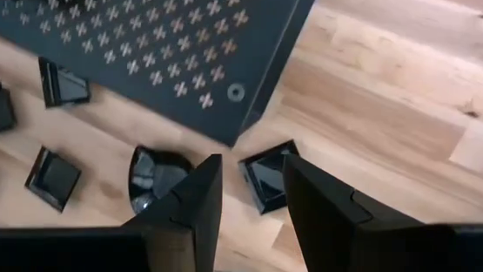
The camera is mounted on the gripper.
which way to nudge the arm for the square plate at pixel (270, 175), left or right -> right
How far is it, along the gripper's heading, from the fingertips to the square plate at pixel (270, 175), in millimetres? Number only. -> 164
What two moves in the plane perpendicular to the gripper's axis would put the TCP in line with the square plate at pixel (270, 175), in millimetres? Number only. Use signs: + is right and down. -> [32, 109]
